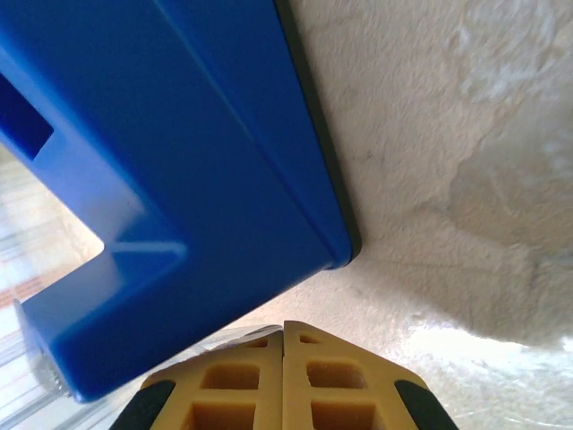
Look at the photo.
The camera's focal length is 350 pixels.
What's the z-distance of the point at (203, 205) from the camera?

Around 2.5 inches.

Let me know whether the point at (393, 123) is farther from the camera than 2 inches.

Yes.

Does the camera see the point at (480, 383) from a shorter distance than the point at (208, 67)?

No.

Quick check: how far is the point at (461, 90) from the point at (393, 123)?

Around 0.6 inches, point to point.

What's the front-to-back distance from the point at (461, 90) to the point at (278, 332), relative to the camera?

Close to 0.9 inches.

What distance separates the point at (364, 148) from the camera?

I'd say 3.2 inches.

